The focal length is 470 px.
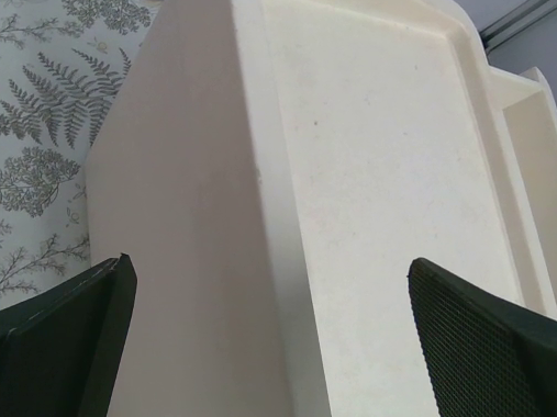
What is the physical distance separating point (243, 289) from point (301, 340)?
0.093 feet

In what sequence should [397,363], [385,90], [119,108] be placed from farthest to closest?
1. [119,108]
2. [385,90]
3. [397,363]

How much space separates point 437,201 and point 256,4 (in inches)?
5.50

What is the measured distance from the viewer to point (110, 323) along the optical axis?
0.415 ft

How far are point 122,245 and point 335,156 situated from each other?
15.3 centimetres

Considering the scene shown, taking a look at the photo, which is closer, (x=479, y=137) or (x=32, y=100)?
(x=479, y=137)

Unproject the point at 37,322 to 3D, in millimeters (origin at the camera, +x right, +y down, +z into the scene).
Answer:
(-46, 22, 90)

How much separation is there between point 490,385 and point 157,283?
179 mm

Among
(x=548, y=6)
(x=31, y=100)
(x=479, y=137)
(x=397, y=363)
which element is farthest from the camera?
(x=548, y=6)

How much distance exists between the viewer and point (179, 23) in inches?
8.23

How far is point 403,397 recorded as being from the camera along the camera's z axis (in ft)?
0.683

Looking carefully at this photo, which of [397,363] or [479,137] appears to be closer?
[397,363]

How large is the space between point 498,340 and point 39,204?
379 millimetres

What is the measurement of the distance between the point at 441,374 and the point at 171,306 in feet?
0.446

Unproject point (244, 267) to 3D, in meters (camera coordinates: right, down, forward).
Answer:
(-0.012, 0.020, 0.159)

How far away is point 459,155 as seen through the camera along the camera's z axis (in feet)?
0.877

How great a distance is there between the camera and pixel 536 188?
0.385m

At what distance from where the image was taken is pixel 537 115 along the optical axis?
0.384 metres

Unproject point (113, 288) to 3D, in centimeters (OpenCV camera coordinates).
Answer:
(-4.5, 2.2, 12.9)

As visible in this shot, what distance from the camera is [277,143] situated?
158 mm

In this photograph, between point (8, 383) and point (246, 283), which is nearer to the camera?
point (8, 383)

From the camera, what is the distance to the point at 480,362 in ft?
0.317

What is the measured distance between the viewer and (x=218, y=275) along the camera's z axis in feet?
0.583
